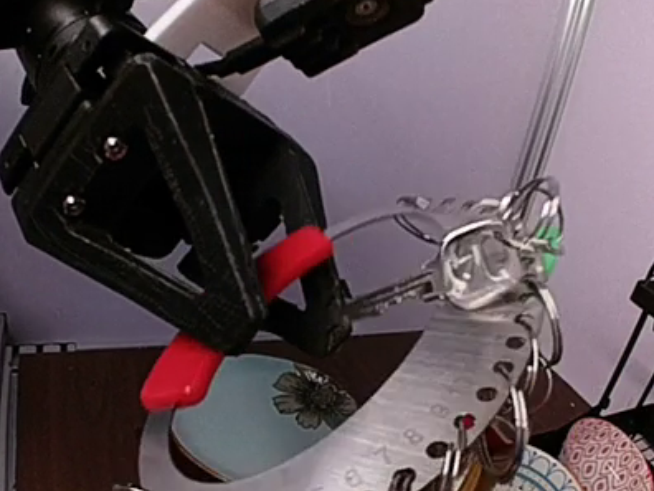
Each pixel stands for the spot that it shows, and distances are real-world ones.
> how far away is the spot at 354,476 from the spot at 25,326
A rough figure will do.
Close to 65 cm.
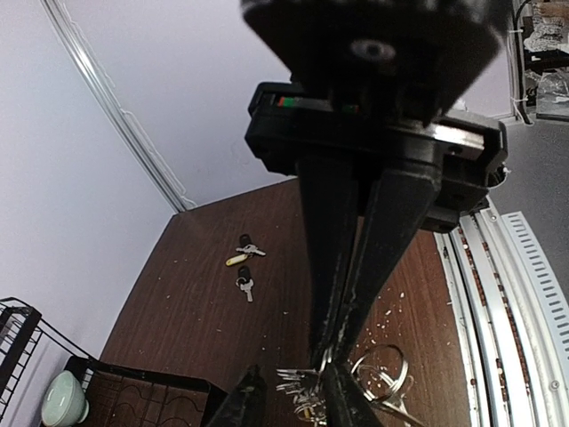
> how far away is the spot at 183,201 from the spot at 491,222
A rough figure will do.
Close to 85 cm.
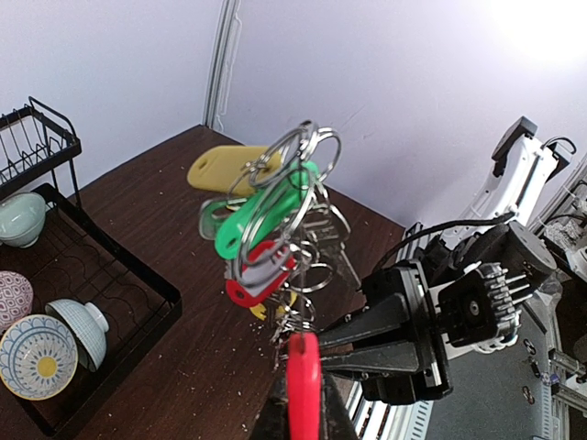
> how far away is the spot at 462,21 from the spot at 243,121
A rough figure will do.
Close to 69 cm.
